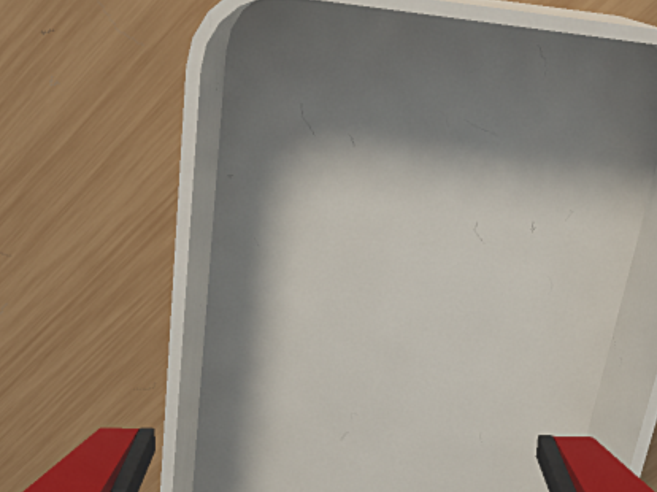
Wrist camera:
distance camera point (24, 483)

0.236 metres.

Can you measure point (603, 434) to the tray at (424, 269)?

0.063 metres.

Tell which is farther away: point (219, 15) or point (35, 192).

Point (35, 192).

